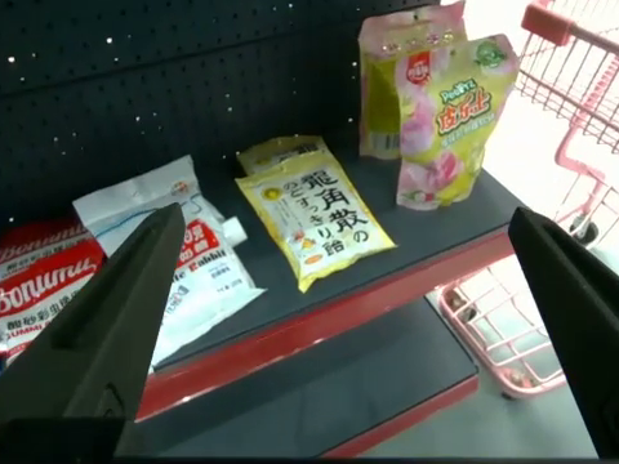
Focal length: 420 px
1. Please tell me the depth of the point at (495,67) as seen from the camera. (in centimetres) Return JSON.
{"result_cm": 49.4}
2. Which sits further from the lens, the point at (391,66) or the point at (522,324)? Return JSON.
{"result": "point at (522,324)"}
3. Of the point at (43,44) and the point at (161,70), which lies nearer to the camera? Return JSON.
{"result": "point at (43,44)"}
4. Compute the depth of the point at (191,32) in camera coordinates. (in centimetres) Return JSON.
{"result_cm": 49.4}
5. How far apart, point to point, are the point at (522,324) and the point at (419,284), in centimetres? Return JSON.
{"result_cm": 66.9}
6. how far away is the point at (161,70) from the point at (191,32)
(in centimetres) Return JSON.
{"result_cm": 5.6}
